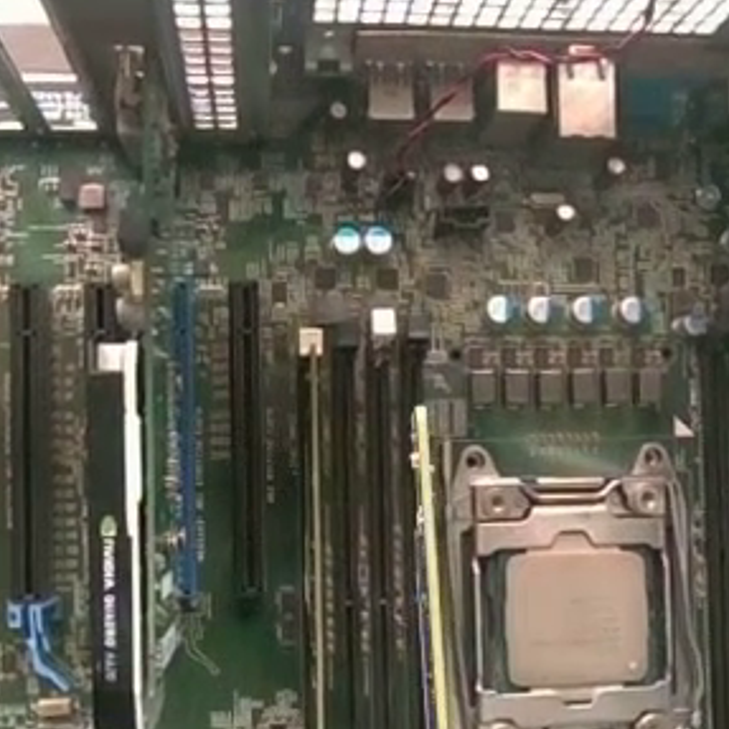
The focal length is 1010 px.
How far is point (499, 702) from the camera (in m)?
0.29
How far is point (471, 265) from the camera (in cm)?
30.7
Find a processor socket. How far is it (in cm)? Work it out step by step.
Position in the image: (582, 666)
Endpoints: (461, 610), (689, 610)
Apparent size = 689 - 461 = 228 px
Physical size ~ 7.1 cm
Distance from the camera = focal length * physical size / apparent size = 1010 * 7.1 / 228 = 31.5 cm
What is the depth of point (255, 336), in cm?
28.8
